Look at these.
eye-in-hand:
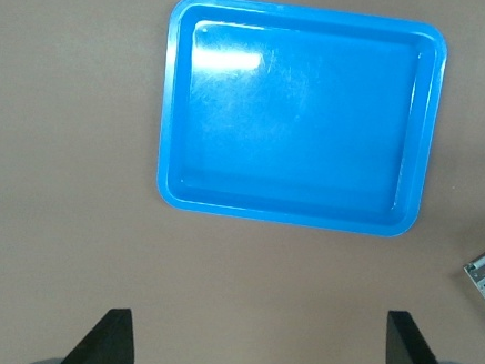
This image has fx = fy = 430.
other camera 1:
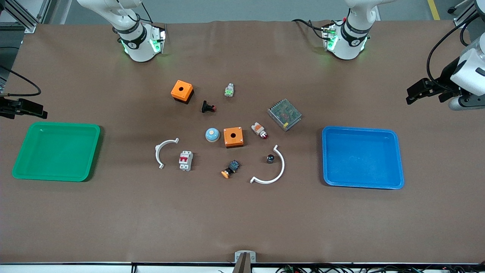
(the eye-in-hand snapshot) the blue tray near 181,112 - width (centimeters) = 33.3
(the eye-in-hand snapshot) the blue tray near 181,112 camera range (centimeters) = 54.6
